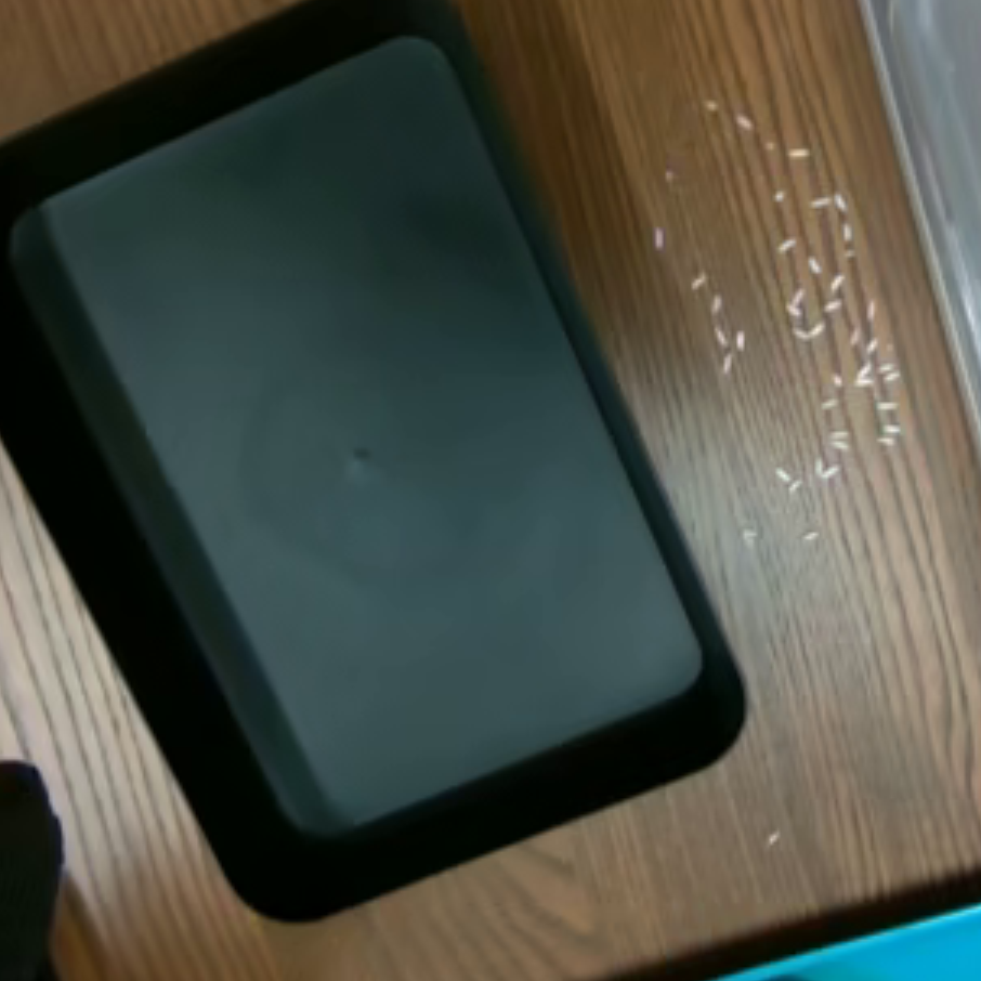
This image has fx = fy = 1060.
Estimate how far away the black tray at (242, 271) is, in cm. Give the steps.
Real span ≈ 28.7 cm
Edges: (158, 74), (489, 847)
Span in the image = √((489 - 158)² + (847 - 74)²) = 841 px
Depth = focal length × real span / span in the image = 1060 × 28.7 / 841 = 36.2 cm
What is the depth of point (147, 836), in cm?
39.6
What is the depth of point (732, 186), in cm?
35.6
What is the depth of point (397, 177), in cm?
35.6
